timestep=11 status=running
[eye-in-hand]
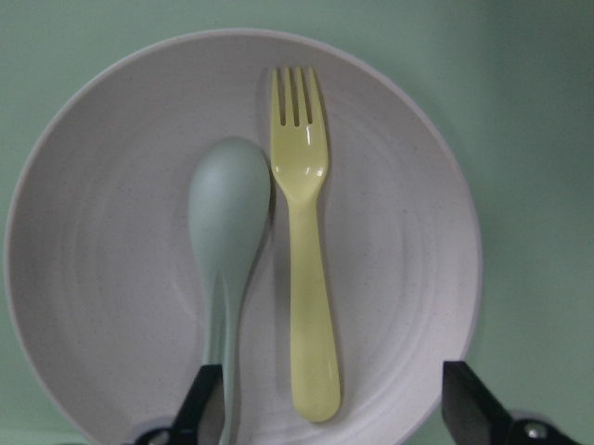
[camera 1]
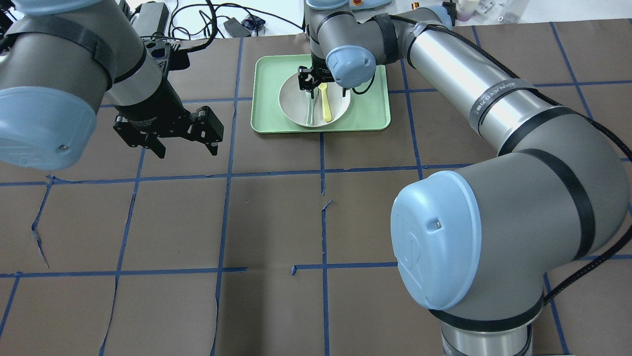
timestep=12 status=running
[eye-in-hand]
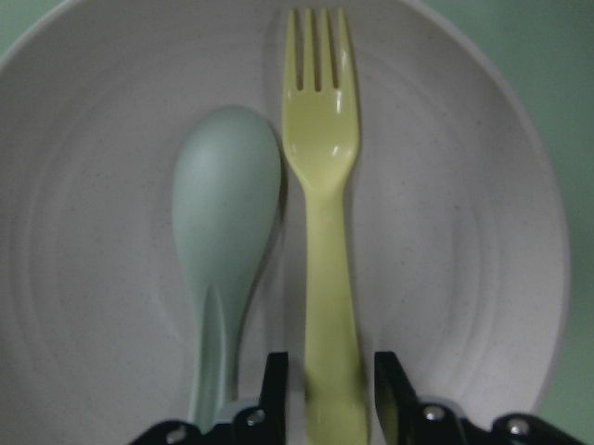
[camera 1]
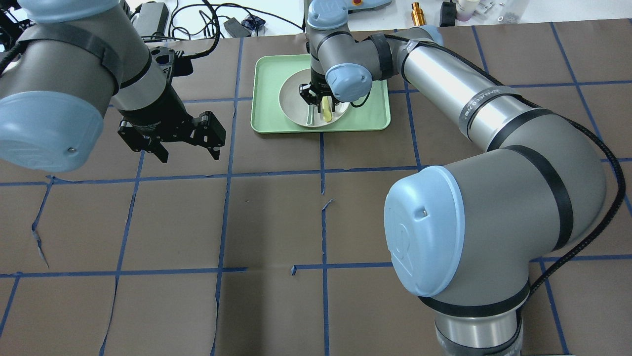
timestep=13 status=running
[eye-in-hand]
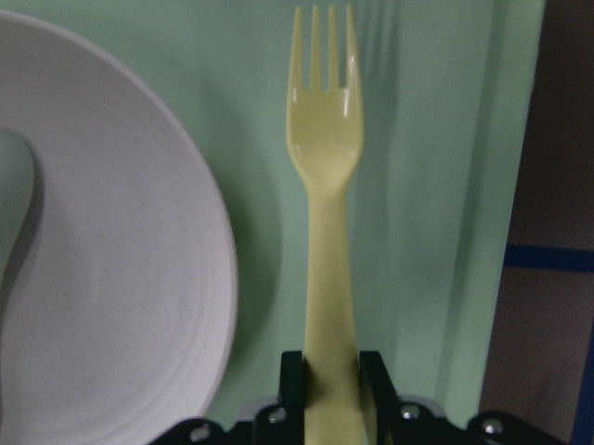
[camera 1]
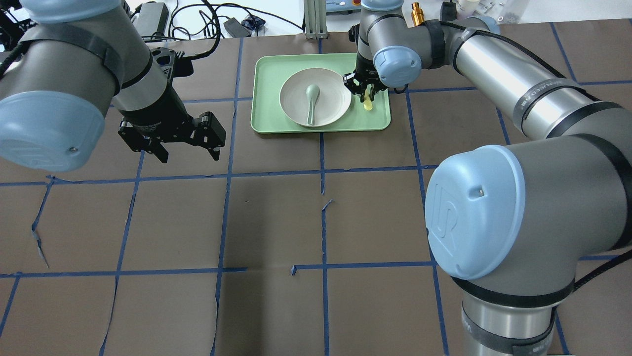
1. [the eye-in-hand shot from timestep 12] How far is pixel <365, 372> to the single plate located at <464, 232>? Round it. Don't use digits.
six centimetres
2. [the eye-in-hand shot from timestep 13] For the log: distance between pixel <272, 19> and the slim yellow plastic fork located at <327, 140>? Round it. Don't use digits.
five centimetres
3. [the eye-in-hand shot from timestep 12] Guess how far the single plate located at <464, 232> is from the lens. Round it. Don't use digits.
fifteen centimetres
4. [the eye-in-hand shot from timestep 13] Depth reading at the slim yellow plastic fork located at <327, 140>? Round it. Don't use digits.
seventeen centimetres
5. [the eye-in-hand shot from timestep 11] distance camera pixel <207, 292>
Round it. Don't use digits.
twenty centimetres
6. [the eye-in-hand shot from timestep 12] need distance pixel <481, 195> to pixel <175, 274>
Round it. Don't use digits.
eleven centimetres
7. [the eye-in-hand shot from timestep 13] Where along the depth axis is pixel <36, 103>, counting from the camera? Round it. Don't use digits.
seventeen centimetres
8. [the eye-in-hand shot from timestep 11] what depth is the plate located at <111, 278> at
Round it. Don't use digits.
twenty centimetres
